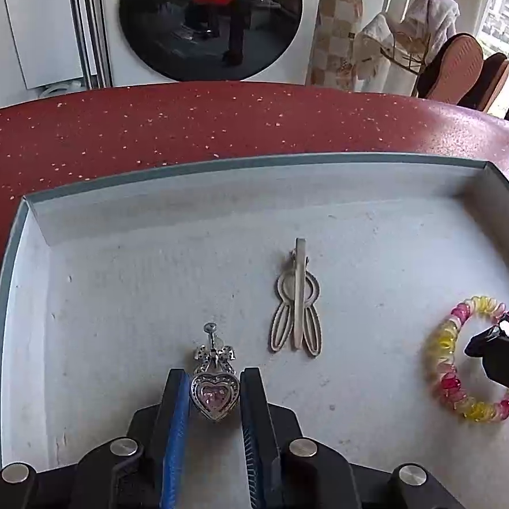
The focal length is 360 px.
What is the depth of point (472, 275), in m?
0.168
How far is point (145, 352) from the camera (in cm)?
14.2
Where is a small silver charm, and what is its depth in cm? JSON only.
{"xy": [216, 386], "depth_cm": 13.0}
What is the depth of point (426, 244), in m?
0.178
